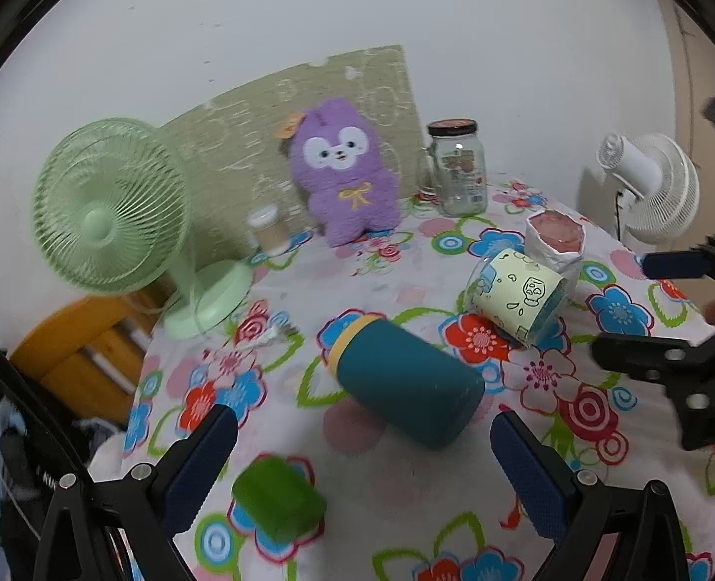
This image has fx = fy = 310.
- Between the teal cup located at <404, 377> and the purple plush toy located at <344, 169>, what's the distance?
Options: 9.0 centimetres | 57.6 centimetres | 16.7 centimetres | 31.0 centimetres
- 31.0 centimetres
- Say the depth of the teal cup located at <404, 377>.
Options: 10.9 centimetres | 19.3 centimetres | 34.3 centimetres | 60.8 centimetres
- 19.3 centimetres
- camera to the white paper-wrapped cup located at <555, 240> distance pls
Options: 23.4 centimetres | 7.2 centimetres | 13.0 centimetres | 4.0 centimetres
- 23.4 centimetres
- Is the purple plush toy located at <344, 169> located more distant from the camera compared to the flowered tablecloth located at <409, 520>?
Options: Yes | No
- Yes
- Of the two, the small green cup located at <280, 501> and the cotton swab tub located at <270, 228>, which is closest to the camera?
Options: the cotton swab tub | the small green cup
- the small green cup
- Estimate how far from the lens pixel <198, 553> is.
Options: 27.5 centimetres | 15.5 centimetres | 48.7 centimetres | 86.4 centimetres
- 15.5 centimetres
